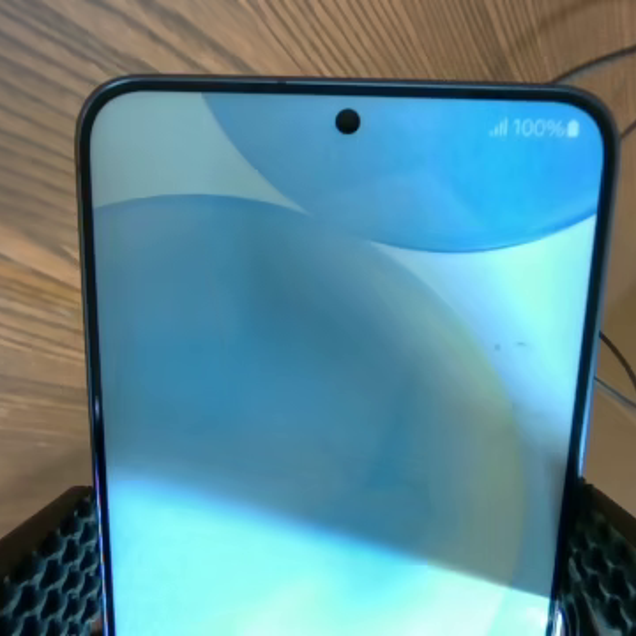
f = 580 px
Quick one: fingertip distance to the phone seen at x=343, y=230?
Around 4.8 centimeters to the phone seen at x=343, y=230.
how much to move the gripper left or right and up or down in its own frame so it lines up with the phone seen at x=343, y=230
Move the gripper 0.5 centimeters right and 4.7 centimeters up.
